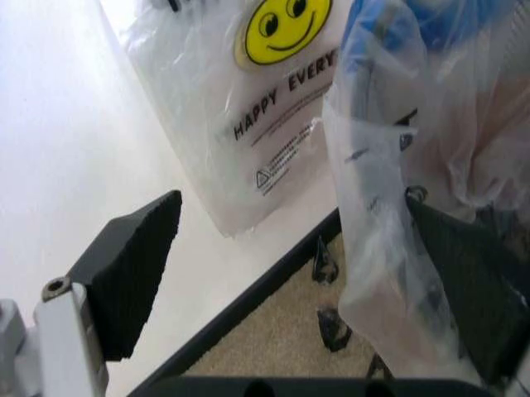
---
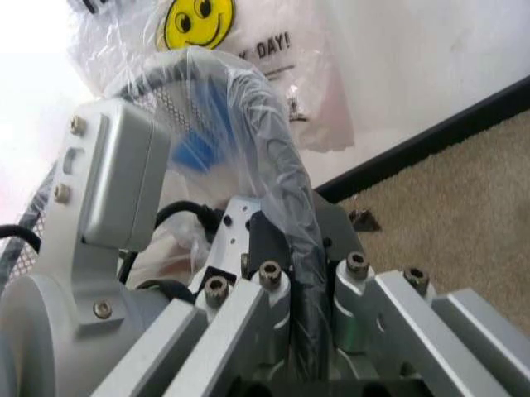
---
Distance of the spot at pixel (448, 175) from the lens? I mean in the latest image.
roughly 48.4 centimetres
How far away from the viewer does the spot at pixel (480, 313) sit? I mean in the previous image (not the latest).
roughly 8.1 centimetres
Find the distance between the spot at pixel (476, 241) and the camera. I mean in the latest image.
roughly 41.4 centimetres
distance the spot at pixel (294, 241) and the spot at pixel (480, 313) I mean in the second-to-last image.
roughly 47.1 centimetres
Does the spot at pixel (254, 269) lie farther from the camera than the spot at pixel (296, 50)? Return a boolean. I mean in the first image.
true
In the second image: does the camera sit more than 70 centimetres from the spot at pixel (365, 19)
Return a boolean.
false
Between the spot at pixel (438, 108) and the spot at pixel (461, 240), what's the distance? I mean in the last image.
roughly 17.5 centimetres
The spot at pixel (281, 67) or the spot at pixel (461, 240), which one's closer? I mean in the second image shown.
the spot at pixel (281, 67)
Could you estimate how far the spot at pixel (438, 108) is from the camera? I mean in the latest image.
roughly 46.9 centimetres
